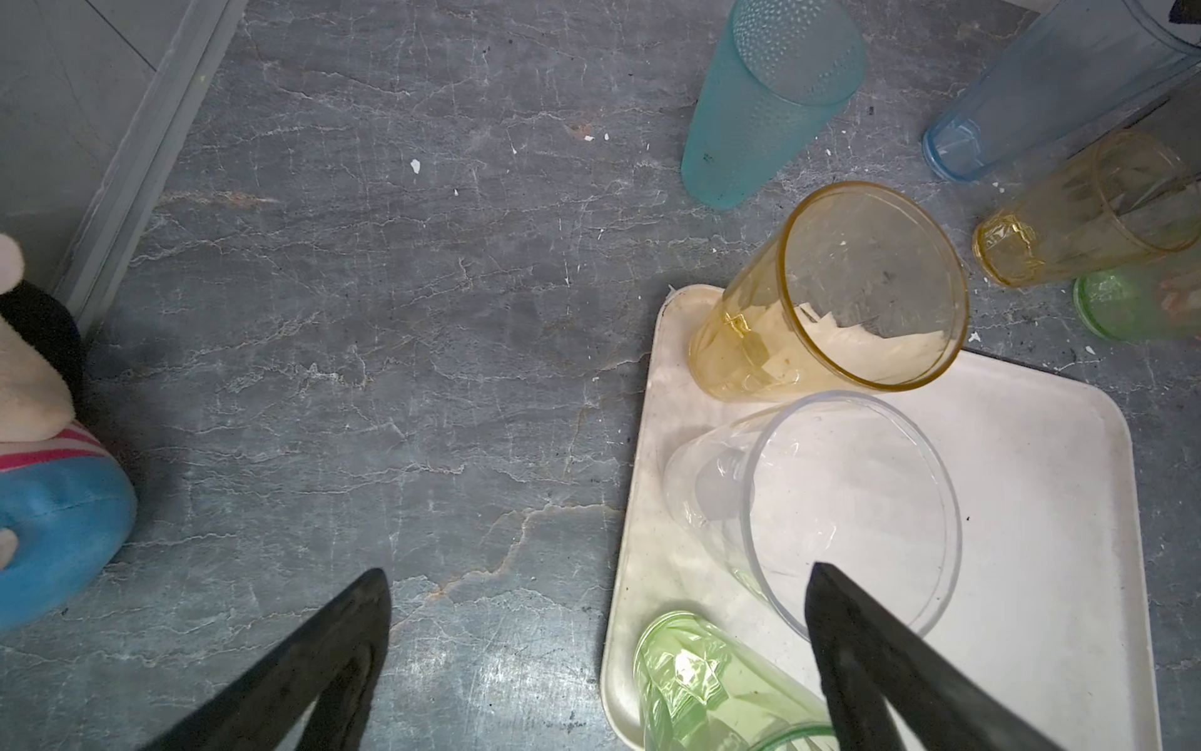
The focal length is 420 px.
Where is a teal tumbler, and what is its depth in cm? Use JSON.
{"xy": [790, 58], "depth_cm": 22.5}
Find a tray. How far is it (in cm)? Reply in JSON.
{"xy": [1044, 629], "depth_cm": 29.6}
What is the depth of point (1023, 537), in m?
0.308
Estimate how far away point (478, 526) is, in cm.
26.1
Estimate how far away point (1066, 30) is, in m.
0.262
